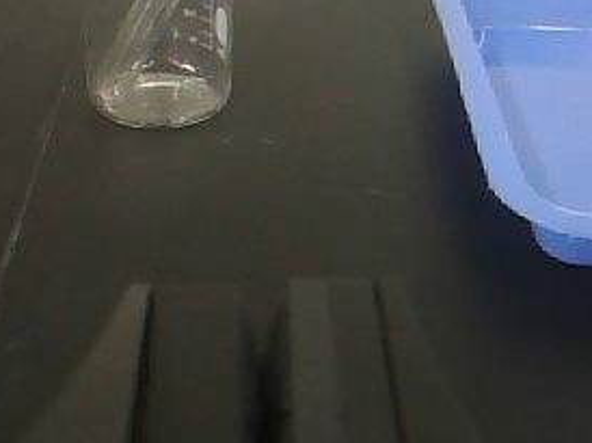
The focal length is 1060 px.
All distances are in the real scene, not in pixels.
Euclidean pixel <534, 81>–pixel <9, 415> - 32.1cm
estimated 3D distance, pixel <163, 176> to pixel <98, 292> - 8.1cm
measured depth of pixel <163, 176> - 45.9cm
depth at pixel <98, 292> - 39.3cm
